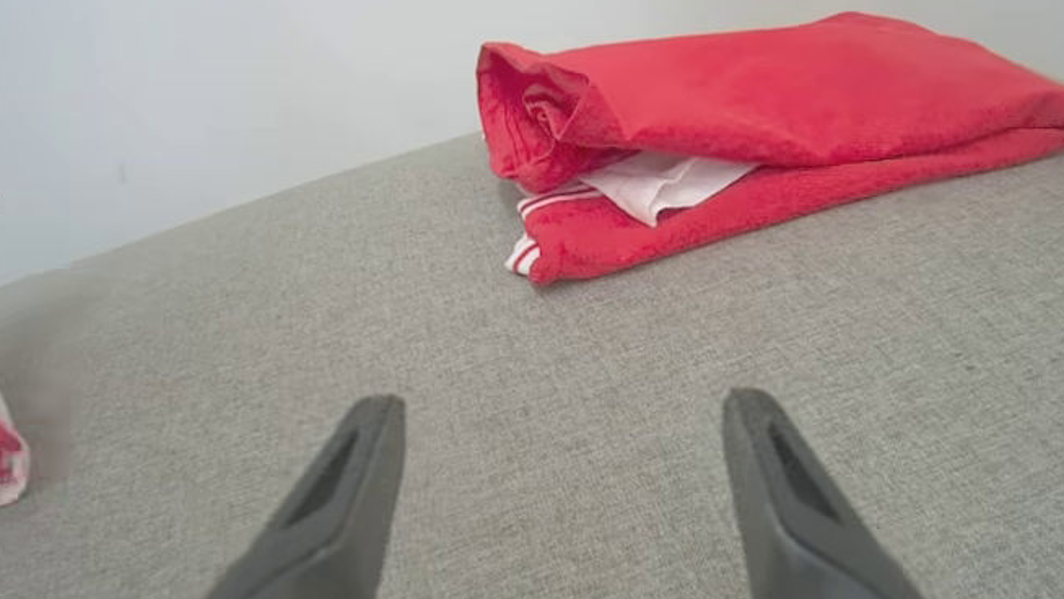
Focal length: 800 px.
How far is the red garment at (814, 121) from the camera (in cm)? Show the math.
Physical span: about 21.3 cm
Opposite edges: (492, 167), (1062, 86)
Apparent span = sqrt((1062 - 492)^2 + (167 - 86)^2) = 576 px
Depth = focal length * physical span / apparent span = 800 * 21.3 / 576 = 29.6 cm
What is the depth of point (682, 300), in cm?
25.5
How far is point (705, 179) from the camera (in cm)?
28.4
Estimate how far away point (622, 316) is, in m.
0.25
